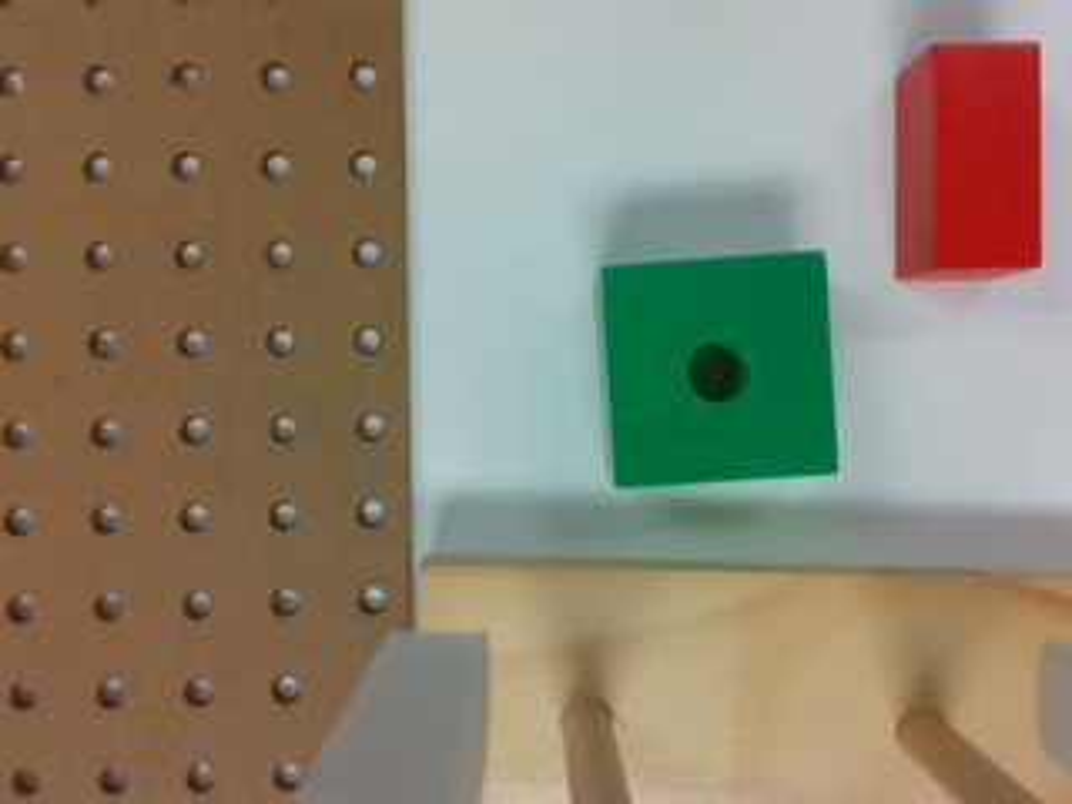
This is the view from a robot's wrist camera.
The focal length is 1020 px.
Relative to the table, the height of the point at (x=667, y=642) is 0.7 inches.
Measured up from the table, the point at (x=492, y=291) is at 0.0 inches.
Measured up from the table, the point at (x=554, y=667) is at 0.7 inches.
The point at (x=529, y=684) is 0.7 inches above the table.
